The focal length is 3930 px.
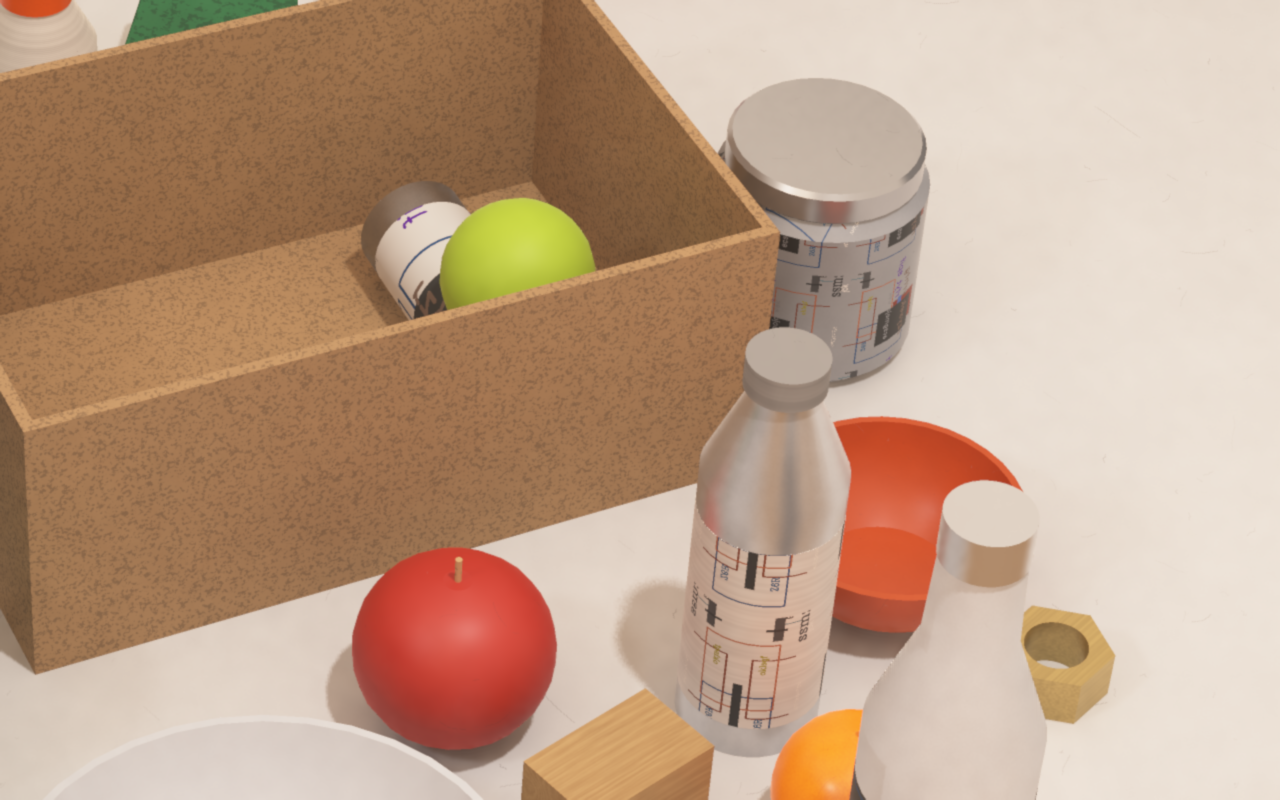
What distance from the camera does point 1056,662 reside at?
58.58 inches

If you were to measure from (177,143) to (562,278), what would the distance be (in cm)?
18.5

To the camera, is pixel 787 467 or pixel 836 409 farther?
pixel 836 409

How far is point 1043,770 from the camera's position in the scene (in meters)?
1.445

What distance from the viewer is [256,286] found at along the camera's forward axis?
5.309 feet

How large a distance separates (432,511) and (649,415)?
9.3 centimetres

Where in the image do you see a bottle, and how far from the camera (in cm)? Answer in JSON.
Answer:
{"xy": [764, 553], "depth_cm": 137.2}

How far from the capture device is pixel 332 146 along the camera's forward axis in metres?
1.618

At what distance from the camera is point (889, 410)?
1591mm

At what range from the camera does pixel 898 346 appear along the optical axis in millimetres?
1608

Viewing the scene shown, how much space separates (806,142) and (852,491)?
14.2cm

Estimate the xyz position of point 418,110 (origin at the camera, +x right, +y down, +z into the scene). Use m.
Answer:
(-0.092, -0.120, 1.627)

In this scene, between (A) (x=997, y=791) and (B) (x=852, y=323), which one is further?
(B) (x=852, y=323)

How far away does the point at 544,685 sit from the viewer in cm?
141.3

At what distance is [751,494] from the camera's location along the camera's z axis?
1.360m

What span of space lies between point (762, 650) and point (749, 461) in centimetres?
8.3

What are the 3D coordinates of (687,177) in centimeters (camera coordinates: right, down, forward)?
(1.9, -8.7, 153.4)

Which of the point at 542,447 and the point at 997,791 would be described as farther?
the point at 542,447
